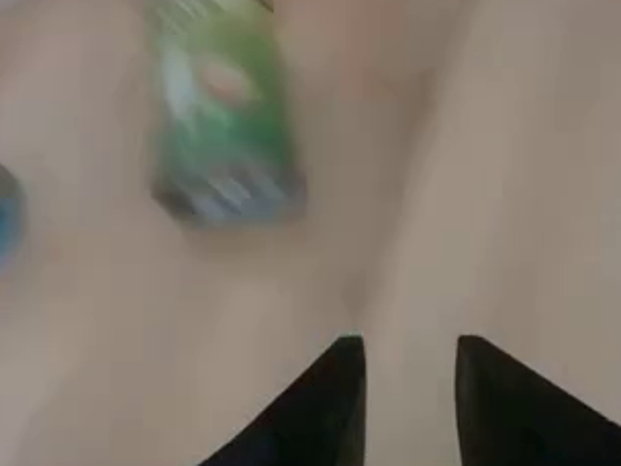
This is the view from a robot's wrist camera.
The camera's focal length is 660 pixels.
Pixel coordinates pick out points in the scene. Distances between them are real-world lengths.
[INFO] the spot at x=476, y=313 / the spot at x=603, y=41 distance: 15.2 cm
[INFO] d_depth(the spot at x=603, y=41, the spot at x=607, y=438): 24.6 cm
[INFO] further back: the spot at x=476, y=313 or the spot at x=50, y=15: The spot at x=50, y=15
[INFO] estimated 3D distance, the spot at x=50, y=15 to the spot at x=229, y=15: 14.2 cm
